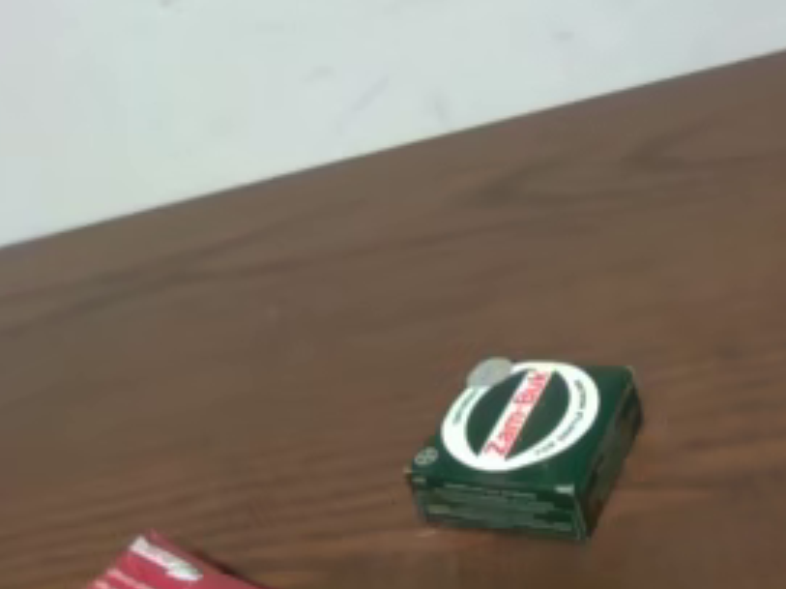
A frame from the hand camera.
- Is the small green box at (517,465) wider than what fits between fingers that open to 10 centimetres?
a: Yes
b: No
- b
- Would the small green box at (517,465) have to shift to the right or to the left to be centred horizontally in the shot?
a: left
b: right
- a
